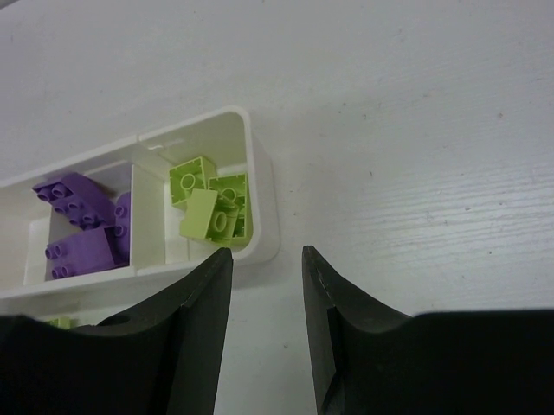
Q1. If I tell a helper to swap the lime-green brick located at (189, 176) with the purple block located at (74, 196), in which direction would they carry the lime-green brick located at (189, 176) across the image, right or left? Return JSON.
A1. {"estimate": "left"}

Q2. Which side of the image has the purple block located at (74, 196) in it, left or right? Return JSON.
A2. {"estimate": "left"}

Q3. With pixel x growing to the right, is the lime-green brick located at (189, 176)'s x-coordinate smaller or larger than the gripper's in the camera image? Return JSON.
A3. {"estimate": "smaller"}

